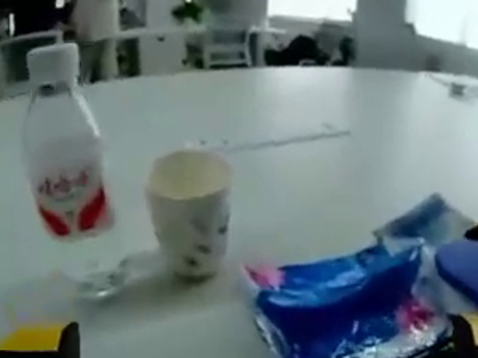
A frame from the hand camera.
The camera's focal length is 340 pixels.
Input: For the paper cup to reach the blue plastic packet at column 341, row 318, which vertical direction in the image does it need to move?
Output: down
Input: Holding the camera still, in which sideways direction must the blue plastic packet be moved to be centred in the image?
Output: left
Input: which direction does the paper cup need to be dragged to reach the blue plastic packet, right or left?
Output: right
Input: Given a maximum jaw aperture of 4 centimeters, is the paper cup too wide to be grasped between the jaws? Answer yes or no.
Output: yes
